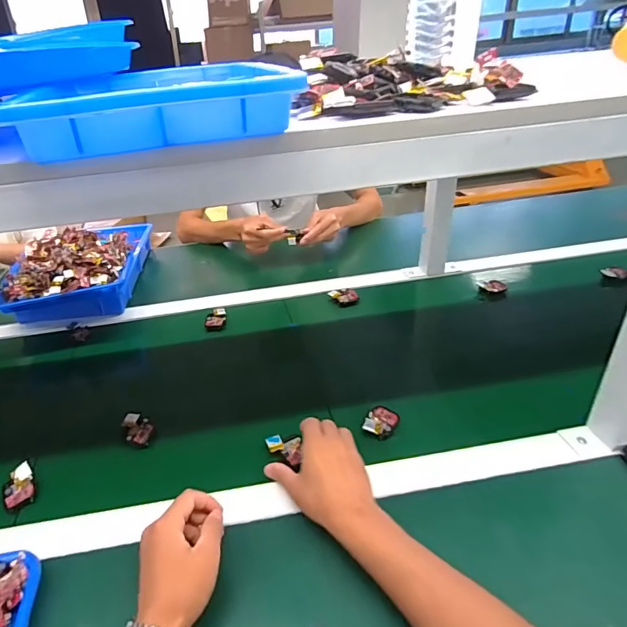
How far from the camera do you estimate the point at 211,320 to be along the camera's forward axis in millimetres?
794

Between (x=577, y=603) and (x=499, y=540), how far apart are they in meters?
0.07

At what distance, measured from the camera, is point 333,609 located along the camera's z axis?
446 mm

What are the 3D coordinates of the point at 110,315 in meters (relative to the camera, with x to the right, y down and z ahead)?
(-0.407, 0.000, 0.793)

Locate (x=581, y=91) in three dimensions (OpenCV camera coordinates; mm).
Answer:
(291, -254, 495)

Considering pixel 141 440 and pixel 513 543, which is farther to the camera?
pixel 141 440

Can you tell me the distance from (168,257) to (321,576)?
78.5cm

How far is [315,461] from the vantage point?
502mm

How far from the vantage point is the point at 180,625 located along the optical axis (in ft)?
1.29

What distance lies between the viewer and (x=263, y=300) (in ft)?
2.77

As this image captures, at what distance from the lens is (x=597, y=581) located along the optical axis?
0.48m

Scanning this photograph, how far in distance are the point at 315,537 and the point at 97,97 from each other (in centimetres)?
46.1

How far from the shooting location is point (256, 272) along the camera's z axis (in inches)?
41.94

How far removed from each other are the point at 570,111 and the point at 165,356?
2.338 ft

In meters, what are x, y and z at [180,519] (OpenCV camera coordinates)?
(-0.137, 0.195, 0.437)

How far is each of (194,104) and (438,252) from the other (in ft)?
2.33

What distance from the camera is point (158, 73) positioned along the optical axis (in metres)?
0.46

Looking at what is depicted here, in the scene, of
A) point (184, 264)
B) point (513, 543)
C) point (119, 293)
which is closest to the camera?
point (513, 543)

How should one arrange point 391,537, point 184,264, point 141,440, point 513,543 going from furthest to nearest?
1. point 184,264
2. point 141,440
3. point 513,543
4. point 391,537

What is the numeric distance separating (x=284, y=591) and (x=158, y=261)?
2.526ft

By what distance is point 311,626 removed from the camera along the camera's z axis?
0.44m

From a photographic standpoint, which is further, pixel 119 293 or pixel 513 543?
pixel 119 293

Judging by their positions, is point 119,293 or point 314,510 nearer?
point 314,510
